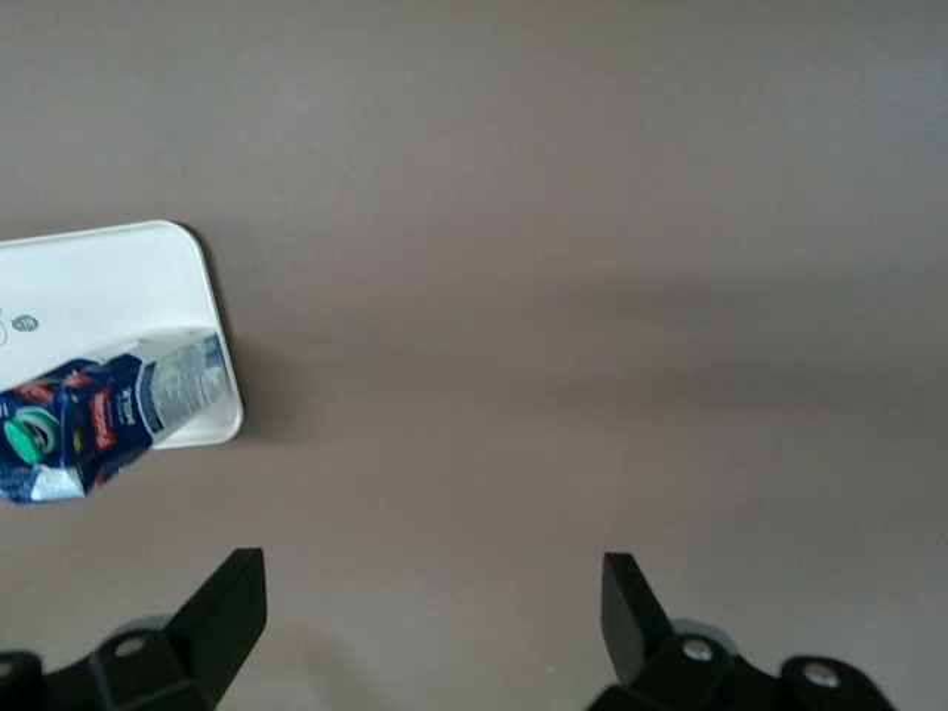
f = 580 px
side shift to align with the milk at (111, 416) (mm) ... left by 255
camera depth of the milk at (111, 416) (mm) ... 416
